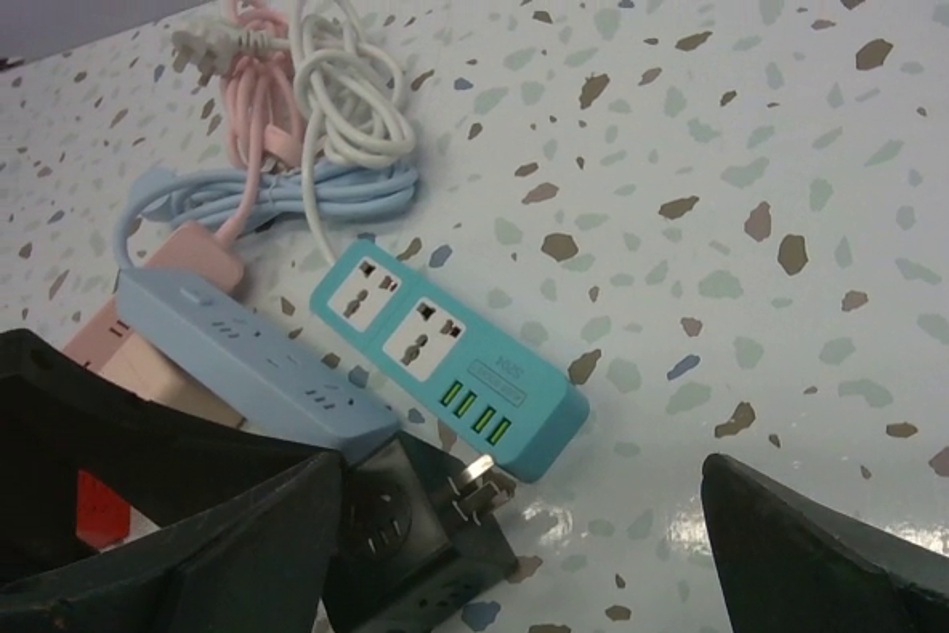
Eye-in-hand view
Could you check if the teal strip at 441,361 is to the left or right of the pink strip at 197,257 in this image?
Right
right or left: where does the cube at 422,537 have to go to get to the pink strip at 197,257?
Left
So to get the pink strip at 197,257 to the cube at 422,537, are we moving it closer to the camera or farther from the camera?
Closer
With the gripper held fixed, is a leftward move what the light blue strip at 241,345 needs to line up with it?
No
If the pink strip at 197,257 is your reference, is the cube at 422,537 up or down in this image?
Down
